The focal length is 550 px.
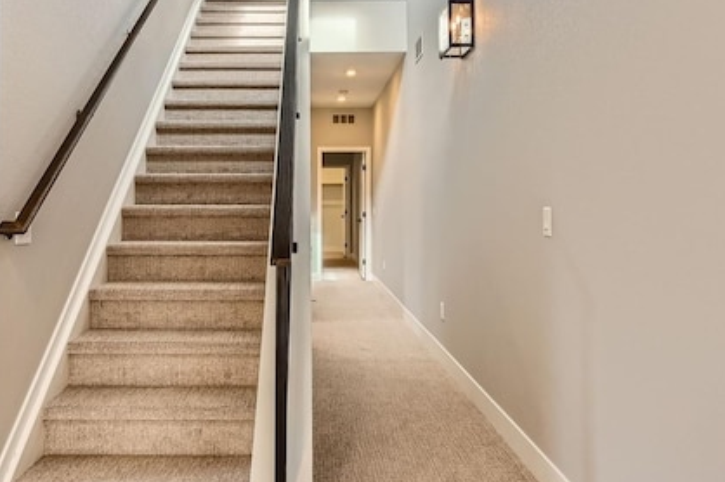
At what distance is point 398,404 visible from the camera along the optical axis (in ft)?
10.5

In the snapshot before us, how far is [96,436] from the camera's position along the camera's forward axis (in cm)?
205

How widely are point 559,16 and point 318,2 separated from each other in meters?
3.58

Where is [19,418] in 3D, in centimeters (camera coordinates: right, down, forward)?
(-124, 64, 188)

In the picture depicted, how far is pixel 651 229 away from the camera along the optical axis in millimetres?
1651

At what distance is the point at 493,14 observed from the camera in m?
2.88

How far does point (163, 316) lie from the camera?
2.51 meters

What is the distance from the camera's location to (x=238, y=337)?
2416mm

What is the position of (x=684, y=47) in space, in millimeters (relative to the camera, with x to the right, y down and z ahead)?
(823, -504, 1505)

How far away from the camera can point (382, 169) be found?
699 cm

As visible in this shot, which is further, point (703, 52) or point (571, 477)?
point (571, 477)

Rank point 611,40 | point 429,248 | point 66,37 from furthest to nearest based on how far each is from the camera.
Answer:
point 429,248
point 66,37
point 611,40

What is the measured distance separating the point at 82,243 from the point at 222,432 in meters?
1.10

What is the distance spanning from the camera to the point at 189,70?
4.30 m

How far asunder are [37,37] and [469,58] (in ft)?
7.56

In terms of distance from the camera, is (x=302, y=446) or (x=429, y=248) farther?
(x=429, y=248)

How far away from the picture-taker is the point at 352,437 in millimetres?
2720

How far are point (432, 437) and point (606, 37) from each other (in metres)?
1.92

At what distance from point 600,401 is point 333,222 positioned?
43.0ft

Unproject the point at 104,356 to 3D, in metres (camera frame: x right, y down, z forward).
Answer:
(-1.10, 0.49, 2.25)

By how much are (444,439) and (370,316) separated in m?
2.92

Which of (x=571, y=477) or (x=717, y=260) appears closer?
(x=717, y=260)

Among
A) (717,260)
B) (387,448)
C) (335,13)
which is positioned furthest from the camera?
(335,13)
